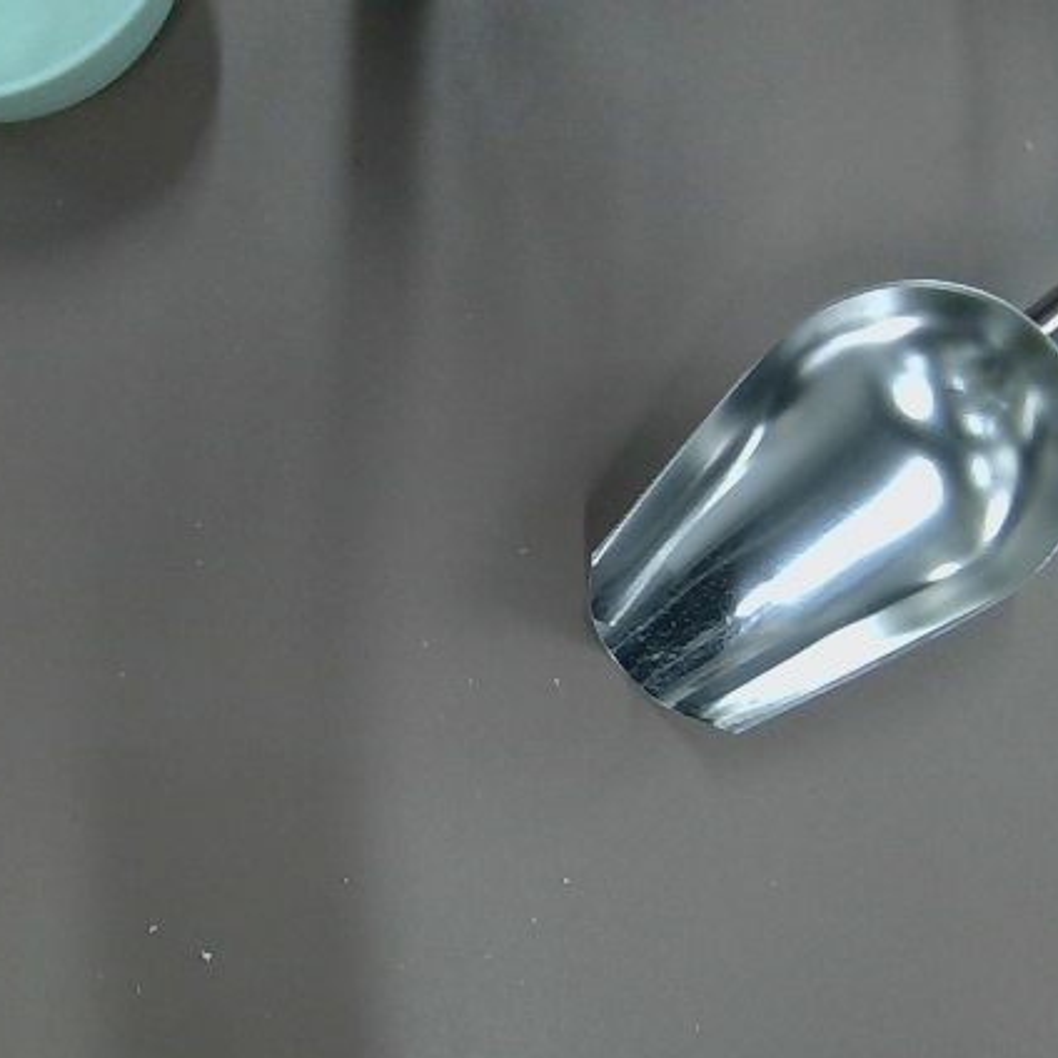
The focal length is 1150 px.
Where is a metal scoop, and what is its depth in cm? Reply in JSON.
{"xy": [842, 510], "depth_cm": 33.7}
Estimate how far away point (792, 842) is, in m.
0.358
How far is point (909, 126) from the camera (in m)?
0.363
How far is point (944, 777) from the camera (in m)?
0.356
